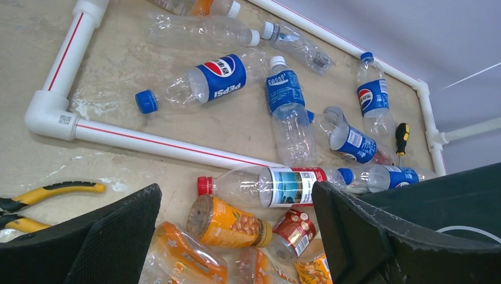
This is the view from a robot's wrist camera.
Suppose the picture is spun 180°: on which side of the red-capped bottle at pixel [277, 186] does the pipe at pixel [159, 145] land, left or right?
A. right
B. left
A.
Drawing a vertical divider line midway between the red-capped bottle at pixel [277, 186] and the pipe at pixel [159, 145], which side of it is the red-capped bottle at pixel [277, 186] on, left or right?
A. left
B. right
B.
